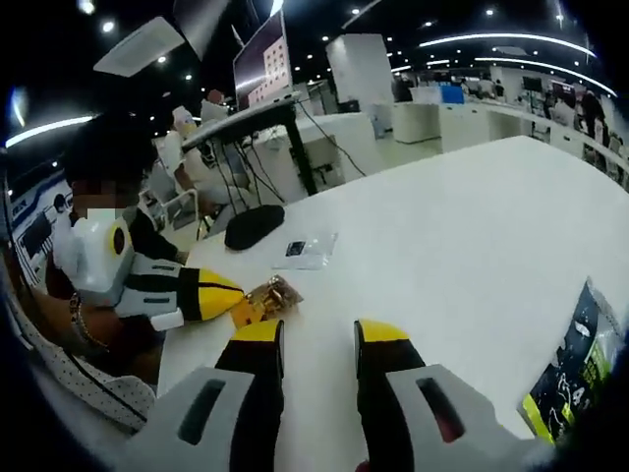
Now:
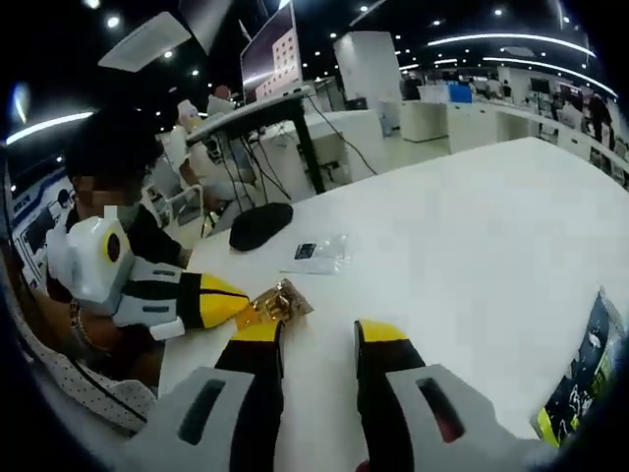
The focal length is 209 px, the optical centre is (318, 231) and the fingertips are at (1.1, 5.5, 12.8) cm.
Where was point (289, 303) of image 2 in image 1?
[281, 296]
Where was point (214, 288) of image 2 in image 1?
[212, 282]
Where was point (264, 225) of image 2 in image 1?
[257, 226]
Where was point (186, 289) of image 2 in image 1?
[185, 282]
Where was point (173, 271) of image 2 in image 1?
[172, 267]
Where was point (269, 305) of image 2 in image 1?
[263, 297]
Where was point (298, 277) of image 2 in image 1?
[289, 273]
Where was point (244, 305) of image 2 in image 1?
[239, 298]
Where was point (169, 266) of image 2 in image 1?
[169, 262]
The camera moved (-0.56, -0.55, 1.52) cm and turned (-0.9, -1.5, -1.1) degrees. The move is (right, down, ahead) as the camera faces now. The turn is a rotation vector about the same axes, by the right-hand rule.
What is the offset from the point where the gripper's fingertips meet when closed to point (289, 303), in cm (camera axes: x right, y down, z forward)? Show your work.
Same point in image 1: (281, 296)
Lens distortion: small
With the camera's turn undone = (281, 296) rotated by (0.9, 1.5, 1.1) degrees = (286, 291)
Parallax in y = 291 - 303 = -12 px
Pixels from centre = 291 - 231 = 60 px
Depth = (focal length × move down - pixels from centre × move ahead) / parallax = (209 × (-0.55) - 60 × 1.52) / (-12) = (-114.95 - 91.2) / (-12) = -206.15 / (-12) = 17.2 cm
Right of the camera ≈ -2.5 cm
Down from the camera ≈ 6.2 cm
From the fingertips = (right, down, depth) - fingertips = (-2.5, 6.2, 17.2) - (1.1, 5.5, 12.8) = (-3.6, 0.7, 4.4) cm
Between the fingers? no
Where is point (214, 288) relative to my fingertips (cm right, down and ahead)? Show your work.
Same point in image 1: (212, 282)
Lens distortion: too large to triangulate
Estimated depth ≈ 17.0 cm
Right of the camera ≈ -9.5 cm
Down from the camera ≈ 5.2 cm
From the fingertips = (right, down, depth) - fingertips = (-9.5, 5.2, 17.0) - (1.1, 5.5, 12.8) = (-10.6, -0.3, 4.2) cm
Between the fingers? no
